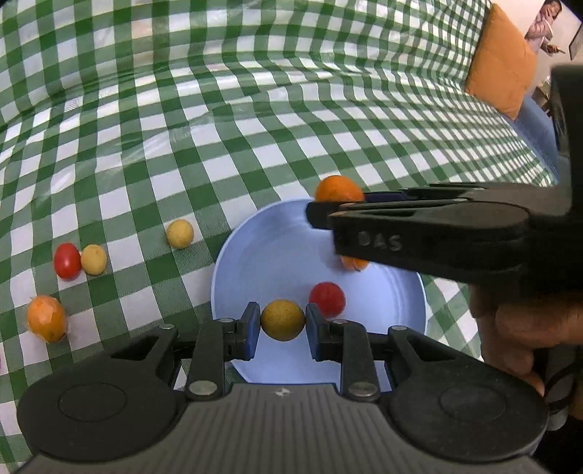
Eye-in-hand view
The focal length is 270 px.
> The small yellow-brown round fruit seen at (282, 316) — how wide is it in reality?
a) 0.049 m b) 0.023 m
b) 0.023 m
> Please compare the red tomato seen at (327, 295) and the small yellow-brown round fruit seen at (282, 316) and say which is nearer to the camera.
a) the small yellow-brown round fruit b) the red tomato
a) the small yellow-brown round fruit
